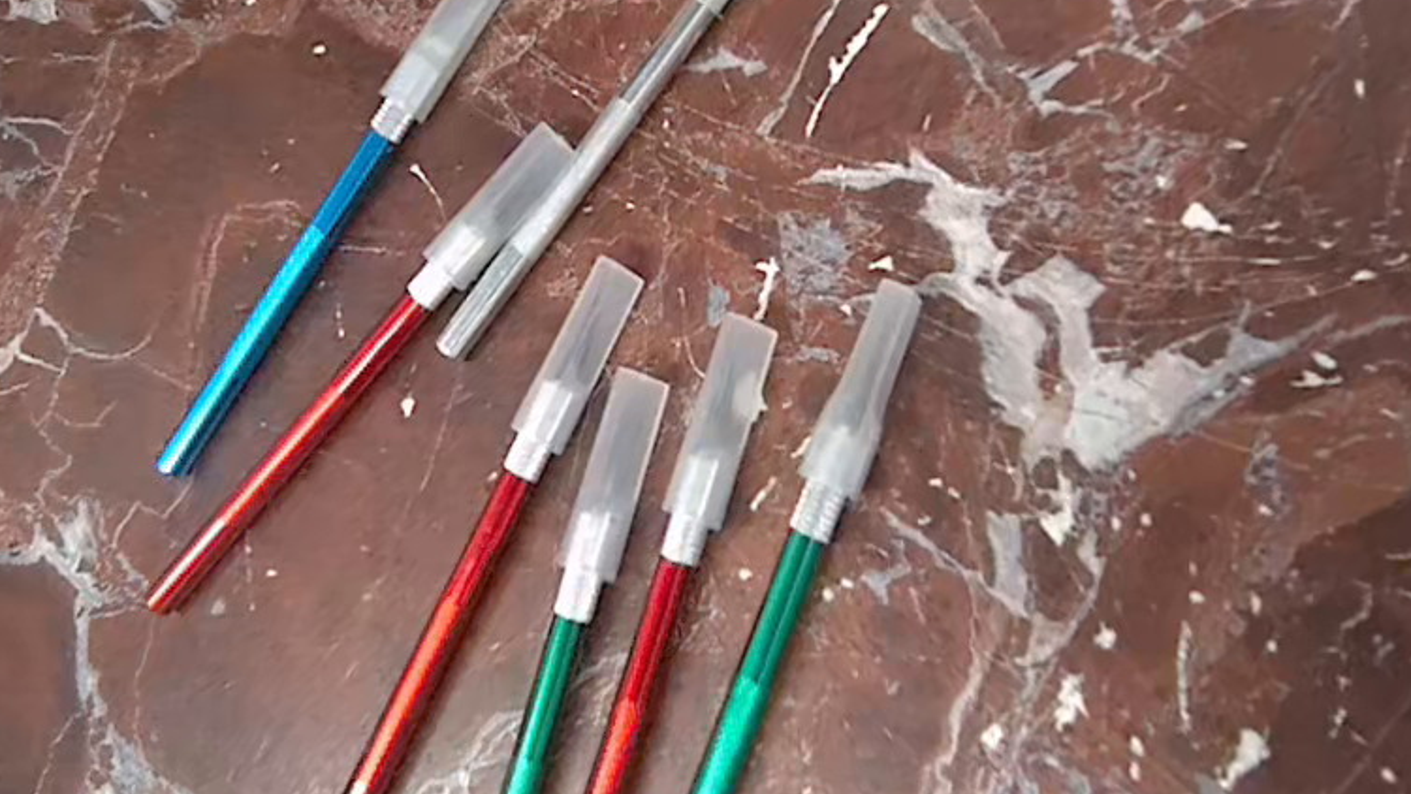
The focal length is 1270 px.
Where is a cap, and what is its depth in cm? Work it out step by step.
Position in the image: (849, 428)
Edge pixels: (807, 532), (906, 286)
Size in the image = sqrt((906 - 807)^2 + (532 - 286)^2) = 265 px
True size ≈ 4.9 cm
Depth = focal length * true size / size in the image = 1270 * 4.9 / 265 = 23.5 cm
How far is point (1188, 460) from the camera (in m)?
0.232
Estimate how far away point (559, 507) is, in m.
0.274
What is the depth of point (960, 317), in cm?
25.4
